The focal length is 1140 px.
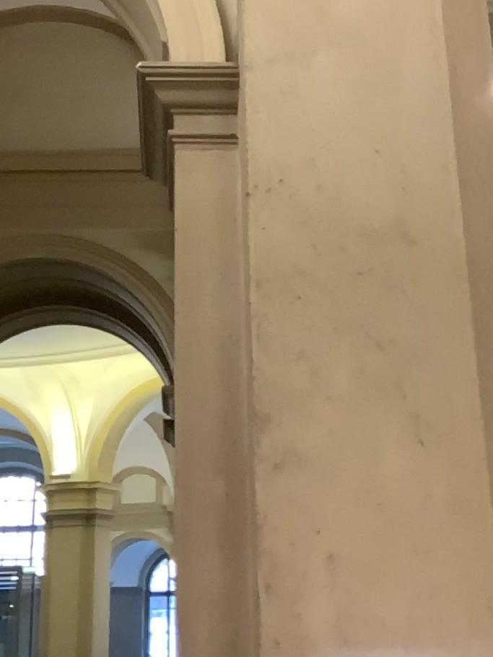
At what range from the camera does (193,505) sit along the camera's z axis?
9.04ft

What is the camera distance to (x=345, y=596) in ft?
8.43

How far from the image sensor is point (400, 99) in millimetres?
2883

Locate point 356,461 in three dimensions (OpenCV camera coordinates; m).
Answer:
(0.25, 0.30, 2.65)

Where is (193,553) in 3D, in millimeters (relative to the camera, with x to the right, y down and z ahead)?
(-121, 516, 2729)

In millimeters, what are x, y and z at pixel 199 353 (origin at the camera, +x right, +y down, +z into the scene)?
(-115, 60, 2829)

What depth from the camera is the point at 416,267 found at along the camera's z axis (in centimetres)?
278

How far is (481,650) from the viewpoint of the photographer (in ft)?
8.69

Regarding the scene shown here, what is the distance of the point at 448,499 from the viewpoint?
2.68 metres

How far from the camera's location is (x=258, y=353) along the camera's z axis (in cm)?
271

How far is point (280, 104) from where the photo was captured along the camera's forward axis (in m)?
2.88

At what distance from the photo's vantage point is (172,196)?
3036 millimetres

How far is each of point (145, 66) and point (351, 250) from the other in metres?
0.83
